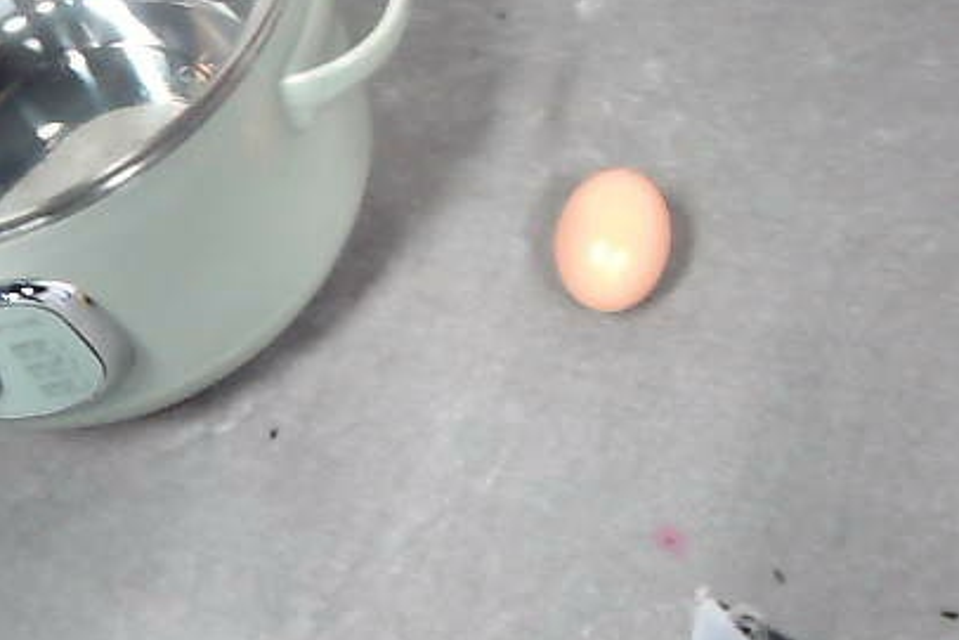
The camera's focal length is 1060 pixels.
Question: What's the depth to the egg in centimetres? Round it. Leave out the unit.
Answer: 40

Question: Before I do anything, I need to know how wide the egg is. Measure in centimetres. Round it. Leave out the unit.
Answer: 4

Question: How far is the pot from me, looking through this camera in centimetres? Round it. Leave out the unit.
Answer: 33

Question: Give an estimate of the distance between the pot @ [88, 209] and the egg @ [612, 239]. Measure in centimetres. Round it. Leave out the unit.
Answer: 19

